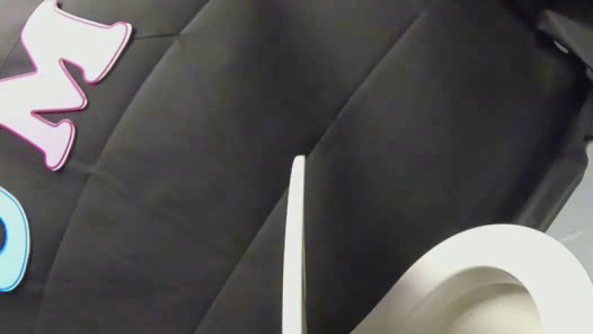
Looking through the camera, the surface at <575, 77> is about 726 mm away.
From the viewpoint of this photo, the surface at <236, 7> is 650 mm away.
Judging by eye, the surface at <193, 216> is 677 mm from the camera.
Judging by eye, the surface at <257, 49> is 662 mm from the camera.
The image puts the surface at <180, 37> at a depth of 647 mm.
